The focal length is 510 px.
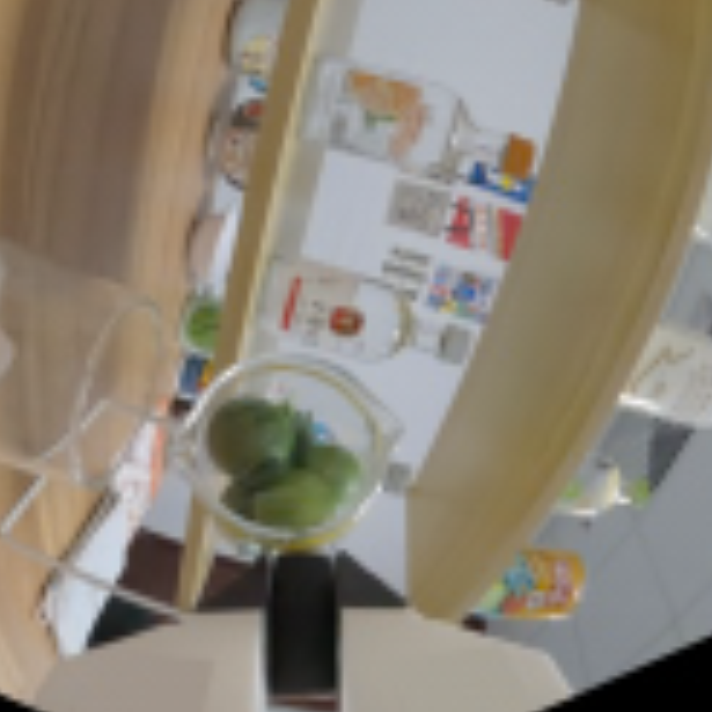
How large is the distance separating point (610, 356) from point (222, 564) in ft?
10.285

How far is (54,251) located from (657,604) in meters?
2.327

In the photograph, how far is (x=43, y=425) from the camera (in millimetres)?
109

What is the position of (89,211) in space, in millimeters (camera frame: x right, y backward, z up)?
(-195, -325, 106)

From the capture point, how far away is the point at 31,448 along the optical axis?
0.369 feet

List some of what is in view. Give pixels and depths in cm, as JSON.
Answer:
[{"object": "red label", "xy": [350, 315], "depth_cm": 21.4}, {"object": "two-level wooden shelf", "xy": [610, 246], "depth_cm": 22.6}]

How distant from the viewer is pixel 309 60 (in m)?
0.162

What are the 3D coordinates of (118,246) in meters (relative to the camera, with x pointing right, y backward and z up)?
(-0.204, -0.396, 0.094)

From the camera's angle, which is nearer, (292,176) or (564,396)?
(292,176)

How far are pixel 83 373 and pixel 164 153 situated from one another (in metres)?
0.397

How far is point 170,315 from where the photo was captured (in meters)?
0.622

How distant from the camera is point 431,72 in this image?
1.708 m

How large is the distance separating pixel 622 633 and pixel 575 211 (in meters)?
2.303

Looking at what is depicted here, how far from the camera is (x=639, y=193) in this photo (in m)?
0.203

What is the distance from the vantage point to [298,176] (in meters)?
0.226

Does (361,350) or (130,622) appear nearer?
(361,350)

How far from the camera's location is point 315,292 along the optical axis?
8.38 inches

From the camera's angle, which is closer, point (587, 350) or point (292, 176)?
point (292, 176)
